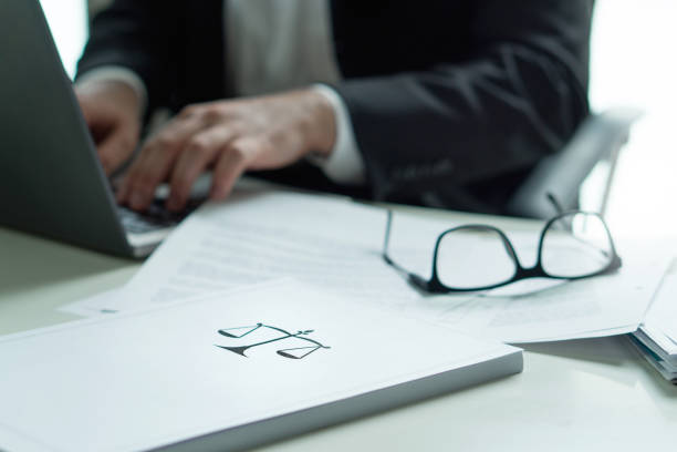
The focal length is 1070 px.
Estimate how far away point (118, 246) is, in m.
0.72
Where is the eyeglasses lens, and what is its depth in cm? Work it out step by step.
Pixel: (474, 258)
Opposite edges: (437, 258), (513, 259)
Size in pixels = √((513 − 437)² + (259 − 258)²) = 76 px
True size ≈ 5.0 cm
Depth = focal length × true size ÷ size in pixels = 1070 × 5.0 ÷ 76 = 70.4 cm
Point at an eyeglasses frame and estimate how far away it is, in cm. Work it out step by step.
Pixel: (510, 249)
Opposite edges: (386, 263), (616, 252)
Size in pixels = √((616 − 386)² + (263 − 252)²) = 230 px
True size ≈ 14.0 cm
Depth = focal length × true size ÷ size in pixels = 1070 × 14.0 ÷ 230 = 65.1 cm
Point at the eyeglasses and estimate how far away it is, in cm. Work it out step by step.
Pixel: (500, 257)
Opposite edges: (392, 266), (613, 246)
Size in pixels = √((613 − 392)² + (266 − 246)²) = 222 px
True size ≈ 14.7 cm
Depth = focal length × true size ÷ size in pixels = 1070 × 14.7 ÷ 222 = 70.9 cm
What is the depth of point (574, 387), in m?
0.54
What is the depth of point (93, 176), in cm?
68.4
